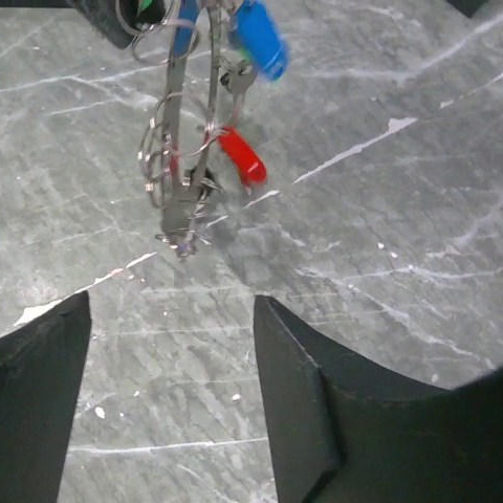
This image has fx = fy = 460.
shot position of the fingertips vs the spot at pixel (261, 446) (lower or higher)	Higher
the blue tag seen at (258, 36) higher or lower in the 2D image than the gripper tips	Higher
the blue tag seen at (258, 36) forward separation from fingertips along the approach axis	16.3 cm
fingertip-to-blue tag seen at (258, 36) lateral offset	Right: 4.2 cm
